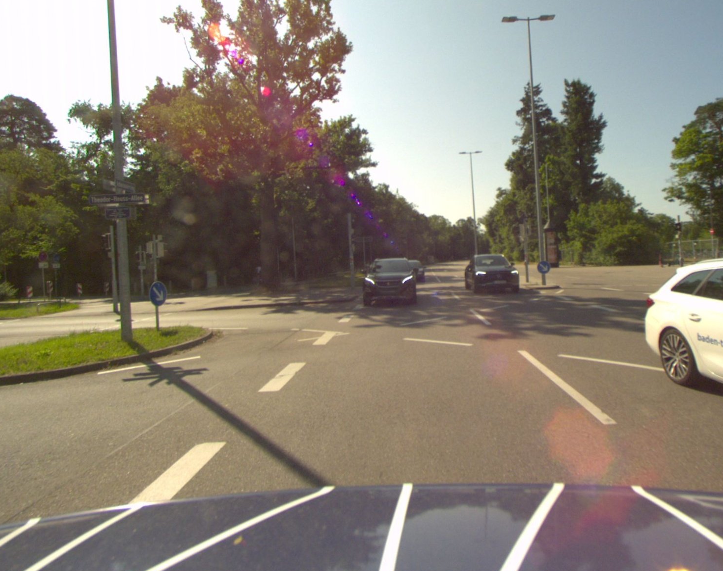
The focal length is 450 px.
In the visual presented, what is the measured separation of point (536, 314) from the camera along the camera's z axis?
38.4 feet

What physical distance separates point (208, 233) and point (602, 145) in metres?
47.0

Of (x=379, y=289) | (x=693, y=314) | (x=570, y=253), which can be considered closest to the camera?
(x=693, y=314)

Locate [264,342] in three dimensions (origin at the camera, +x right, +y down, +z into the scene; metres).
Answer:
(-2.02, 1.22, 10.00)

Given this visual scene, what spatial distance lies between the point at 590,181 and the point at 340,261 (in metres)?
38.3

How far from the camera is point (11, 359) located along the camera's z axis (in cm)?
937

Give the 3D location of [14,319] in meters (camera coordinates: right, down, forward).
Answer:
(-13.17, 1.24, 18.89)

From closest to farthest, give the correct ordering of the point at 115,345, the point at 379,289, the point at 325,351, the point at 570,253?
the point at 325,351 < the point at 115,345 < the point at 379,289 < the point at 570,253

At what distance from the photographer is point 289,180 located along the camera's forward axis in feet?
83.7

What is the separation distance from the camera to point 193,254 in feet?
124

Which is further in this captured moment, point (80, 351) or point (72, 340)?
point (72, 340)

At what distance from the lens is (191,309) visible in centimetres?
1940

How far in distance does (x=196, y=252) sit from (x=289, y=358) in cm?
3260

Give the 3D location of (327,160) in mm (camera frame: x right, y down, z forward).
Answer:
(-1803, -7107, 25306)

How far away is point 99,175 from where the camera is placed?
43.2 m

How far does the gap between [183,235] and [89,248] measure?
7096 mm

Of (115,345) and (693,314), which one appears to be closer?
(693,314)

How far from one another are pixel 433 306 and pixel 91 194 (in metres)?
34.3

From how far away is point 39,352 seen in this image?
10261 millimetres

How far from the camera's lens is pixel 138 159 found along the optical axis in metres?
47.5

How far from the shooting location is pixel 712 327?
3999 millimetres

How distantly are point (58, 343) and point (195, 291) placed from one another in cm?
2520

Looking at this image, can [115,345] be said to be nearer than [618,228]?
Yes
